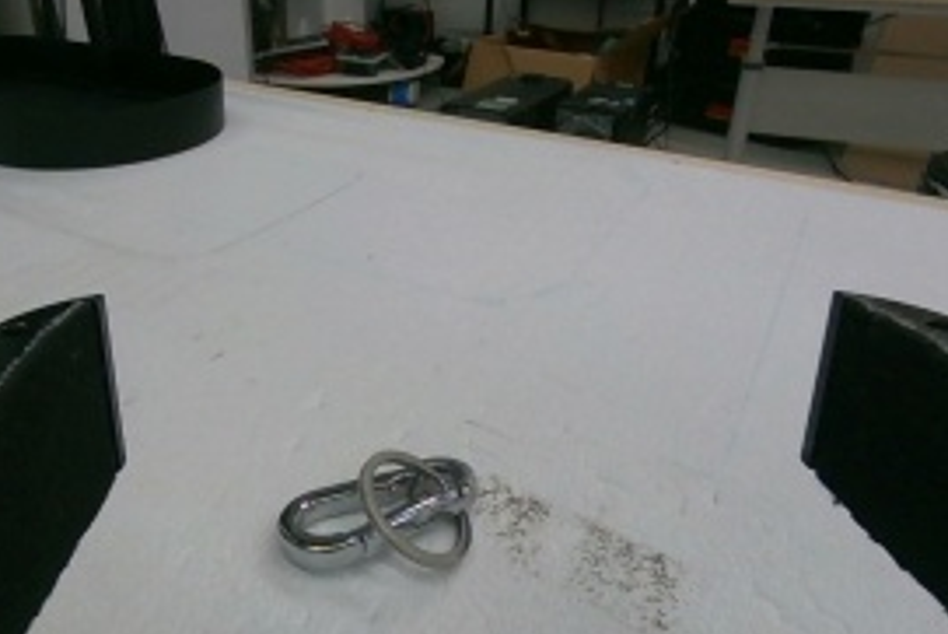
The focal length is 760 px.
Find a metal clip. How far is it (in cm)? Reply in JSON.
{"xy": [421, 495], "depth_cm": 17.9}
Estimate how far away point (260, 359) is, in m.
0.242
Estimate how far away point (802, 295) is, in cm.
27.8
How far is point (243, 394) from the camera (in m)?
0.225
